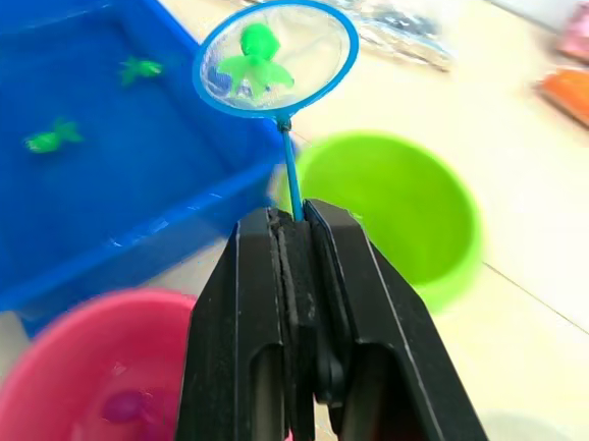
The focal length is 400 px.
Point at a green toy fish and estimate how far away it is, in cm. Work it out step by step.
Pixel: (255, 66)
Opposite edges: (224, 73), (275, 53)
Span in the image = sqrt((275 - 224)^2 + (73 - 53)^2) = 55 px
True span ≈ 2.5 cm
Depth = focal length * true span / span in the image = 400 * 2.5 / 55 = 18.2 cm
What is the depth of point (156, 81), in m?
0.37
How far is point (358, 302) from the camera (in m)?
0.06
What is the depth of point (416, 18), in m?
0.51
